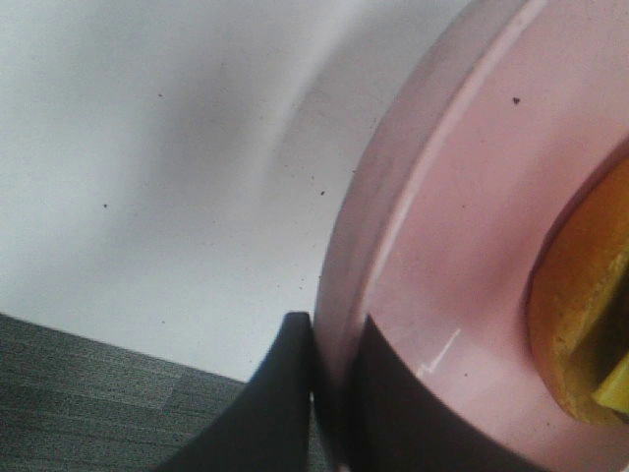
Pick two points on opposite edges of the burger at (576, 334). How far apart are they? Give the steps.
Real size ≈ 6.6 cm
Endpoints: (576, 204), (576, 419)
Size in the image = 419 − 204 = 215 px
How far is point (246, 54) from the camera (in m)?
0.180
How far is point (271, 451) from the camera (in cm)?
6.3
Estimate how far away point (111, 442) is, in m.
0.871
